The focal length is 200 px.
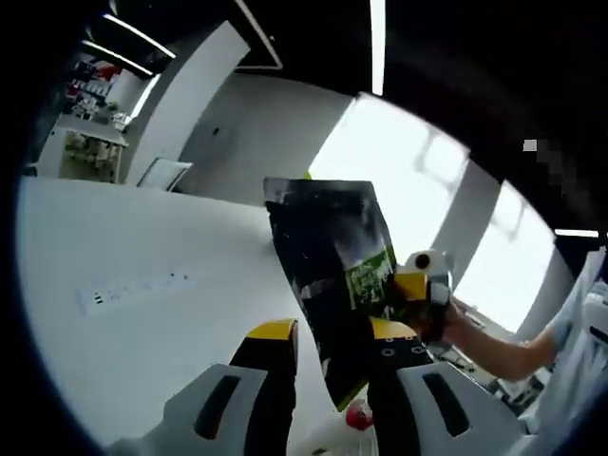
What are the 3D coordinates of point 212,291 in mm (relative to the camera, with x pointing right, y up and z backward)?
(-246, -127, -385)

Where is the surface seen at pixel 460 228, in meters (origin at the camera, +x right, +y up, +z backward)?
(1.737, 0.066, -2.132)

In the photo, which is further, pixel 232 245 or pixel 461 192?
pixel 461 192

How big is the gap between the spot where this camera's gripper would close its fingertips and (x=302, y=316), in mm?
411

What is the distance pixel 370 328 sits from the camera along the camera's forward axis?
9.5cm

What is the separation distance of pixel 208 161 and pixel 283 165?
1.099m

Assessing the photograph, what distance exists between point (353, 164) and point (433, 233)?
1296 mm

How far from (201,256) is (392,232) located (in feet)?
7.087

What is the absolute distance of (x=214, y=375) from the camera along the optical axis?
0.052 meters

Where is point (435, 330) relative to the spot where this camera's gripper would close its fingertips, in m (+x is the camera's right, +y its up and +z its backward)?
(0.156, -0.082, -0.097)

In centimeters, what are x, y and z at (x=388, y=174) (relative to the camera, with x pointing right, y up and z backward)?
(78.3, 71.8, -228.1)

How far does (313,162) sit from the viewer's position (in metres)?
2.356

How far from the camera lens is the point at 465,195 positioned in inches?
82.96

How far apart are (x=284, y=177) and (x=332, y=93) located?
1.359 metres

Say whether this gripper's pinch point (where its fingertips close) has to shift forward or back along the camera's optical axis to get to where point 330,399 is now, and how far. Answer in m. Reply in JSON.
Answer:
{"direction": "forward", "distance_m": 0.139}

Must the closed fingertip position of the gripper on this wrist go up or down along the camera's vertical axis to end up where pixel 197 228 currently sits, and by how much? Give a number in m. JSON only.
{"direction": "up", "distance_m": 0.069}

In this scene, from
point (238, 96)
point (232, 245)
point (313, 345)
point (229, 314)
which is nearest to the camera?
point (229, 314)

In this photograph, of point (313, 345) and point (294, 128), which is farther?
point (294, 128)

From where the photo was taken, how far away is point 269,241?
937mm

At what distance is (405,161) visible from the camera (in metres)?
2.241

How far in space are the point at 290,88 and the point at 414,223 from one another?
2467mm

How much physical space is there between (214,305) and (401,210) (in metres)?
2.286

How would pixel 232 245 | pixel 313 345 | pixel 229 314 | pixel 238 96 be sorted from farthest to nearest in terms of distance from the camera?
pixel 238 96 > pixel 232 245 > pixel 313 345 > pixel 229 314

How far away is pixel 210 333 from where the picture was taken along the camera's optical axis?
0.904 ft

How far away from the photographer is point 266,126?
2.292 meters

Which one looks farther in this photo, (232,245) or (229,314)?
(232,245)

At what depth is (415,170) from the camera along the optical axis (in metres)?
2.225
